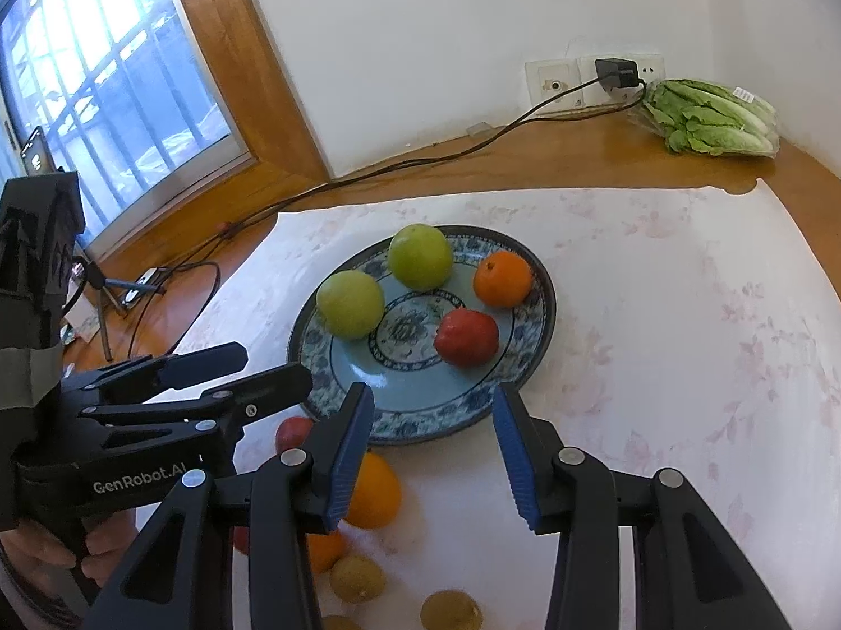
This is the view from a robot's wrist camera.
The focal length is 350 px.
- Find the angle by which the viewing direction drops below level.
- around 43 deg
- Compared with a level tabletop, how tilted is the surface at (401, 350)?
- around 1 deg
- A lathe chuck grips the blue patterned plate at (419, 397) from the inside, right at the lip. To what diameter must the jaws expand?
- around 16.4cm
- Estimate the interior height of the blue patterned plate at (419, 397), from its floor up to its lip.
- around 1.5cm
